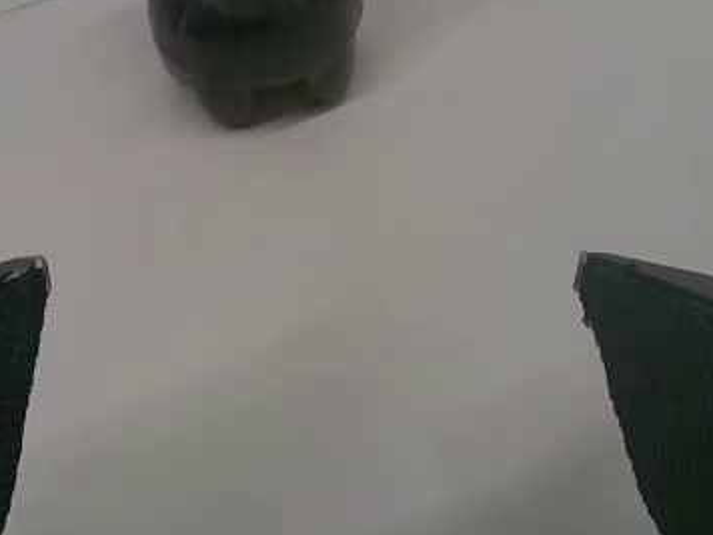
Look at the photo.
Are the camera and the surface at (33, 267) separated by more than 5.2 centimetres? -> Yes
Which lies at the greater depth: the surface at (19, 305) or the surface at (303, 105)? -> The surface at (303, 105)
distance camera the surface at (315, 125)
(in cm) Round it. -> 21 centimetres
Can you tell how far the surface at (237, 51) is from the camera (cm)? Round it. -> 19 centimetres
